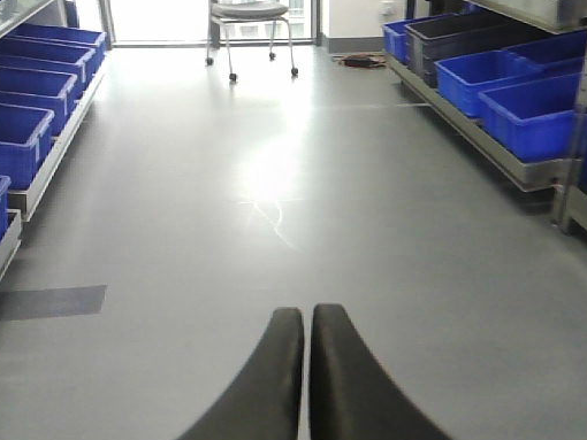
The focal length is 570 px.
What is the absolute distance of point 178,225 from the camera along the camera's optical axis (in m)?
2.096

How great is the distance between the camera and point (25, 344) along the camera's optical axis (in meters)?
1.552

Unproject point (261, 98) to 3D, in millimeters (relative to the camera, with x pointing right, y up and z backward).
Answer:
(-190, 735, -3416)

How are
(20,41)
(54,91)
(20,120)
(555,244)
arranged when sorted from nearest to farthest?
(555,244)
(20,120)
(54,91)
(20,41)

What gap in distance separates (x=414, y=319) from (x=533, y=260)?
507mm

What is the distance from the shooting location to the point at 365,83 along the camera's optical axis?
142.58 inches

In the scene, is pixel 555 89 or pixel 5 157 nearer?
pixel 5 157

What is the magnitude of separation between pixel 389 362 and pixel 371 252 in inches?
21.18

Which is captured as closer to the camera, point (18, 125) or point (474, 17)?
point (18, 125)

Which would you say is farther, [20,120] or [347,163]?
[347,163]

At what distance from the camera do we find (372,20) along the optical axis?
4.398m

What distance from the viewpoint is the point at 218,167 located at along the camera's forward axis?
8.375ft

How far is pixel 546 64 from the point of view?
2.343m

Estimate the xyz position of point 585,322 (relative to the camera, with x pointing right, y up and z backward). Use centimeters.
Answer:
(78.7, -27.6, -153.7)

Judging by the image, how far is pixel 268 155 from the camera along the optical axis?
8.687ft

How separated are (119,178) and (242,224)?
681mm

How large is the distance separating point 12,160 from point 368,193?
1.287m

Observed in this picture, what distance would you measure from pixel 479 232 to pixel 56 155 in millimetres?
1577

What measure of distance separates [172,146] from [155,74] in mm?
1340

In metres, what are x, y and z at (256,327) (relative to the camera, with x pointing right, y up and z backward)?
(-0.102, -0.295, -1.570)

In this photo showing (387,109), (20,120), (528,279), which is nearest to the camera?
(528,279)

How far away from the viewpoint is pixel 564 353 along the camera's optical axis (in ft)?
4.700

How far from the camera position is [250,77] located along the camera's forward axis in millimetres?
3807
